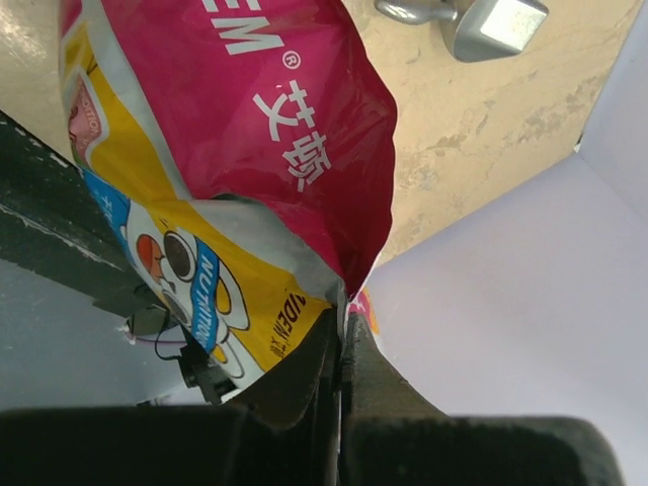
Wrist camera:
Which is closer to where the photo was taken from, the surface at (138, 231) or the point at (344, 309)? point at (344, 309)
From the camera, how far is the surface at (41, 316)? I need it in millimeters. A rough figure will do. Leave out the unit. 521
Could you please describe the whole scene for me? A gripper with dark fingers is holding a shiny, colourful plastic bag with Chinese characters and cartoon artwork on it. Behind it is a worn, cream-coloured surface with a metal object near the top edge. Pale, plain surfaces fill the right side, and a dark edge and some dark equipment are on the left.
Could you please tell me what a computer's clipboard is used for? It temporarily holds things you copy or cut so that you can paste them elsewhere.
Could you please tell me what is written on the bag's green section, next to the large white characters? That section is deep pink, not green; it shows "EM" and a ® mark.
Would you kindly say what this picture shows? It shows a gripper pinching a shiny pink and yellow plastic bag in front of a worn, cream-coloured surface.
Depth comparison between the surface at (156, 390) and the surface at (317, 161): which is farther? surface at (156, 390)
